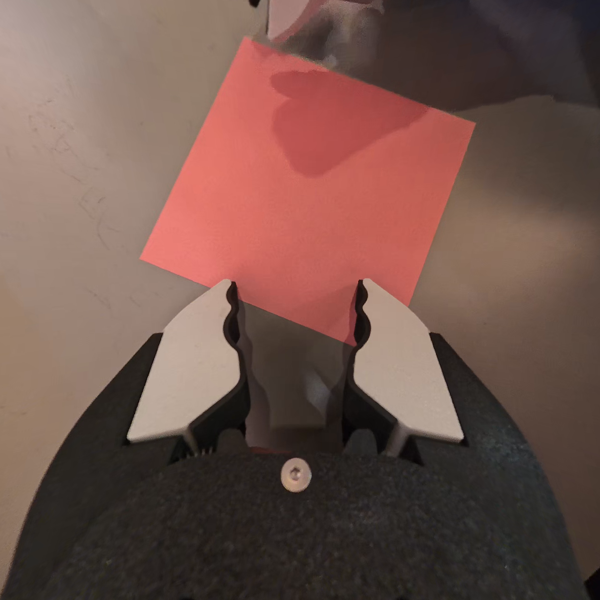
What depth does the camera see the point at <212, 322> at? 9.5 centimeters
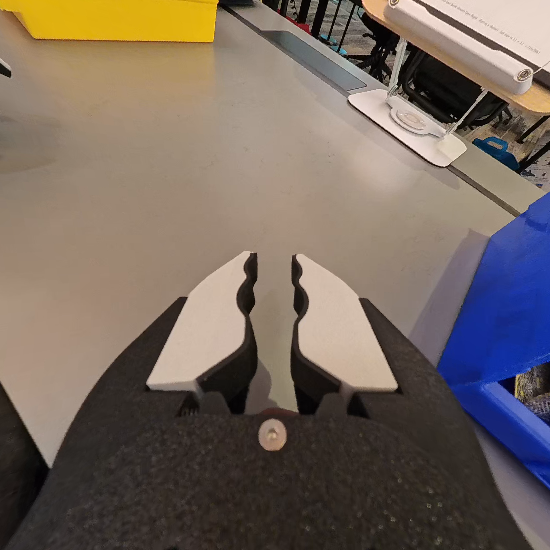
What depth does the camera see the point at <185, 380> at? 6.3 centimeters
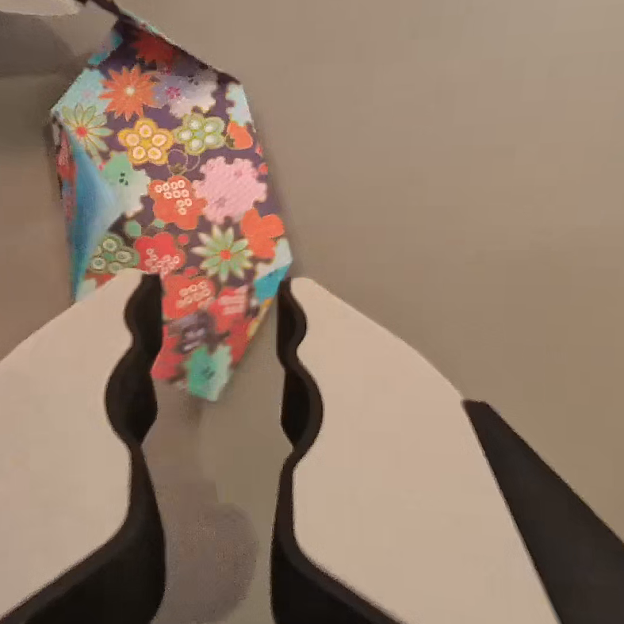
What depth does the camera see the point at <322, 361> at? 10.2 centimeters
